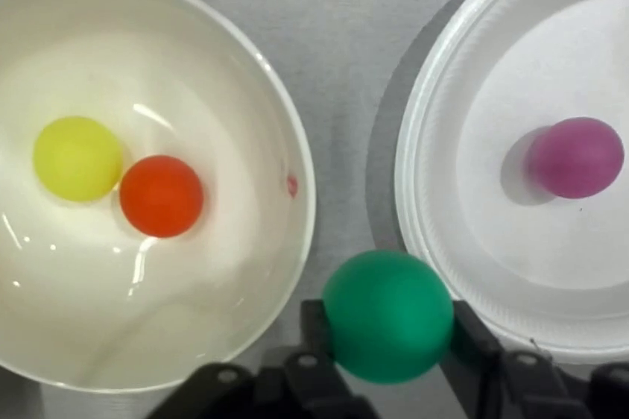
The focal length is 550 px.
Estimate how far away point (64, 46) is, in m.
0.244
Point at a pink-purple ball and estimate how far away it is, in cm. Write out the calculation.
Position in the image: (576, 159)
Endpoints: (557, 123), (593, 195)
Span in the image = √((593 - 557)² + (195 - 123)²) = 80 px
True span ≈ 3.9 cm
Depth = focal length × true span / span in the image = 550 × 3.9 / 80 = 26.8 cm
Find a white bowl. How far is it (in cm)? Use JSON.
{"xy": [218, 317], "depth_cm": 26.3}
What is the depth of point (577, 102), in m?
0.282
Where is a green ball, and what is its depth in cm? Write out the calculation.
Position in the image: (386, 317)
Endpoints: (377, 250), (403, 382)
Span in the image = √((403 - 377)² + (382 - 250)²) = 135 px
True span ≈ 3.9 cm
Depth = focal length × true span / span in the image = 550 × 3.9 / 135 = 15.9 cm
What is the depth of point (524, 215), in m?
0.302
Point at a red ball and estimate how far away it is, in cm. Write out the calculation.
Position in the image: (162, 196)
Endpoints: (143, 158), (180, 234)
Span in the image = √((180 - 143)² + (234 - 158)²) = 85 px
True span ≈ 3.9 cm
Depth = focal length × true span / span in the image = 550 × 3.9 / 85 = 25.2 cm
